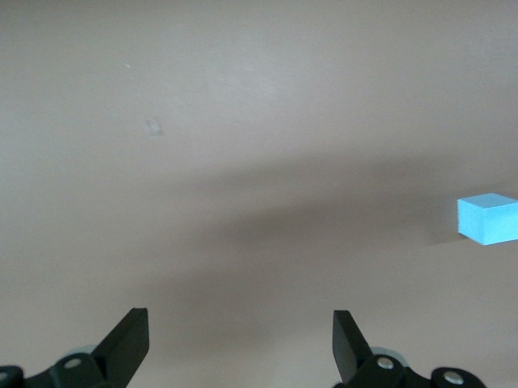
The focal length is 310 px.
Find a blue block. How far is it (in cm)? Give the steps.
Location: (488, 218)
Opposite edges: (487, 193), (487, 245)
Span in the image = 245 - 193 = 52 px
Actual span ≈ 8.5 cm
Depth = focal length · actual span / span in the image = 310 · 8.5 / 52 = 50.7 cm
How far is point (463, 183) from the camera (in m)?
0.509
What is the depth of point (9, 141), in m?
0.471
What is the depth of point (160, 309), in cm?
55.0
